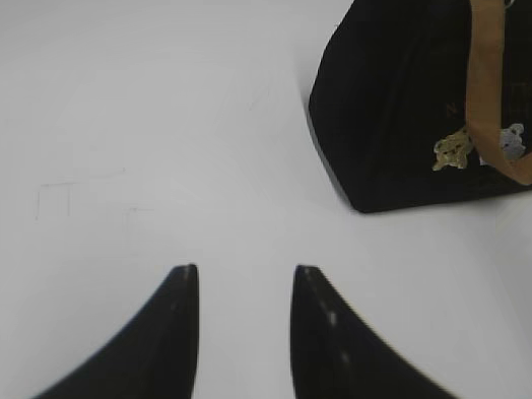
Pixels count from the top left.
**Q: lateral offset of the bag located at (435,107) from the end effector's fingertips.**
right by 15.1cm

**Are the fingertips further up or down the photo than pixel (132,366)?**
up

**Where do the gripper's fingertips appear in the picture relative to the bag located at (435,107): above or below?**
below

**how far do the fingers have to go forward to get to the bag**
28.8cm

